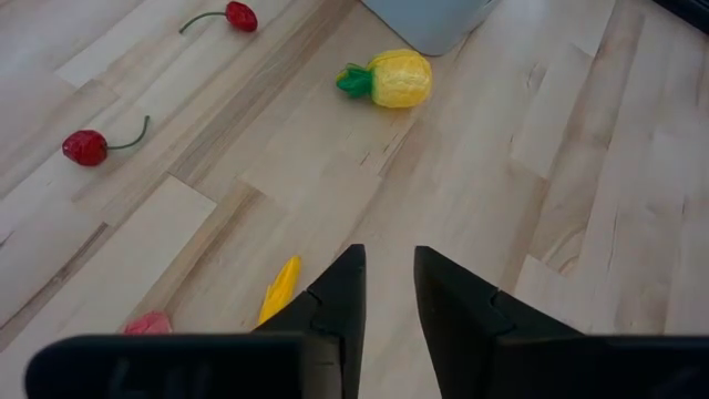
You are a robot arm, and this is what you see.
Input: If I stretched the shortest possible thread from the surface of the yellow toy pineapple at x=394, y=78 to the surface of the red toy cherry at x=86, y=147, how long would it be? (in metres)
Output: 0.148
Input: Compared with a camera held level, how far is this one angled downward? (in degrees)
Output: 66
